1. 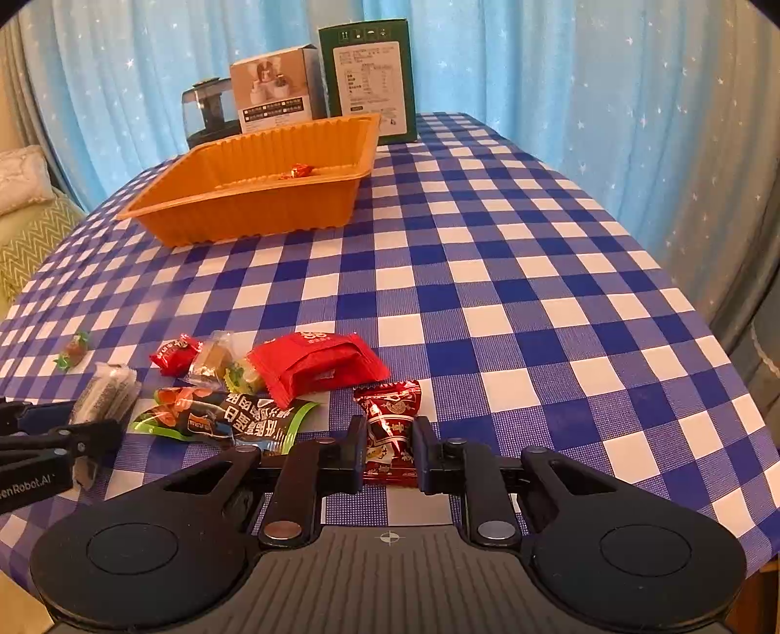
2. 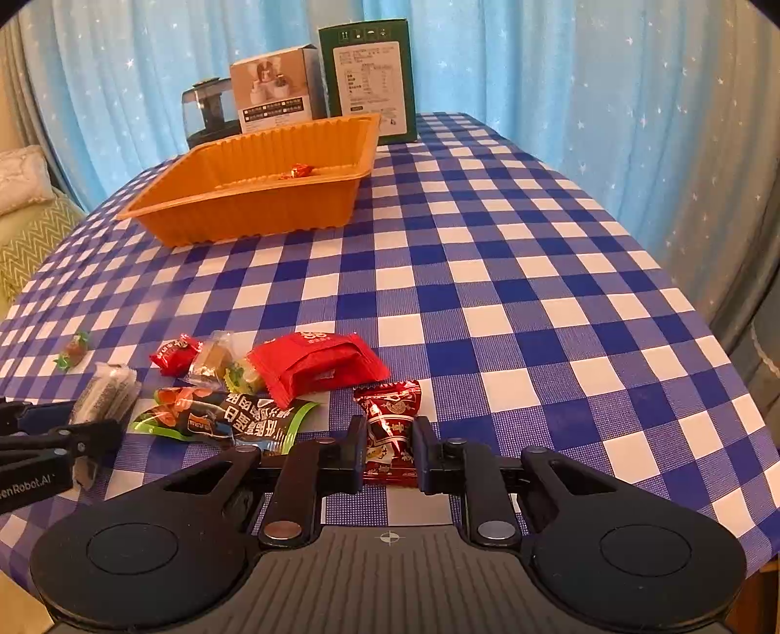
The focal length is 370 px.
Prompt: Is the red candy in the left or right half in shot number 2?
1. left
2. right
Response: 1. left

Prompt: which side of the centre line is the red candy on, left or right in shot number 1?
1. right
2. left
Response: 2. left

